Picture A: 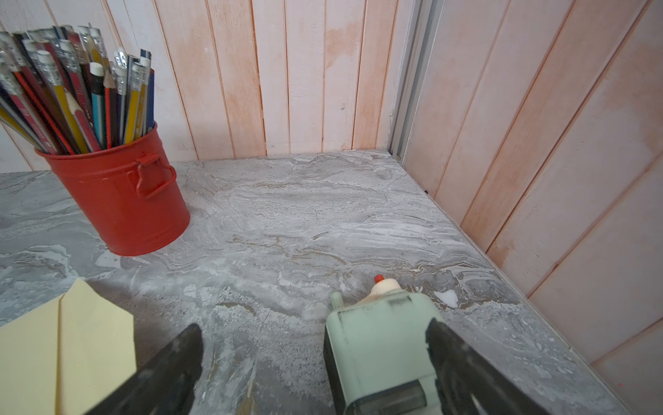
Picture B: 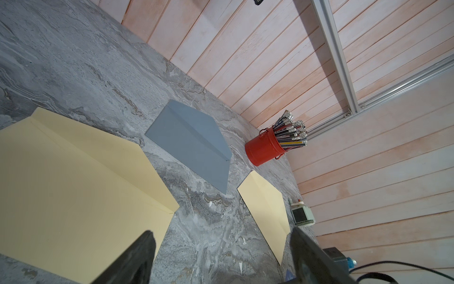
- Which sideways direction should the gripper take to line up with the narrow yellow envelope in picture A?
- Left
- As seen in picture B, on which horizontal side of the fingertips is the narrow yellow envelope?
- Left
